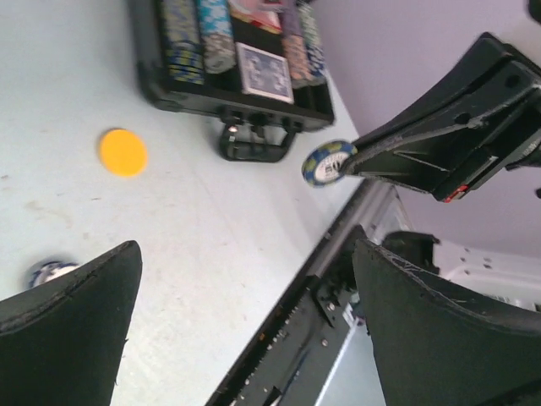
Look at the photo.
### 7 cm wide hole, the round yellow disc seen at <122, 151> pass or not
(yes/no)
Yes

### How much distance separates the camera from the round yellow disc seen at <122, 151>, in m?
0.375

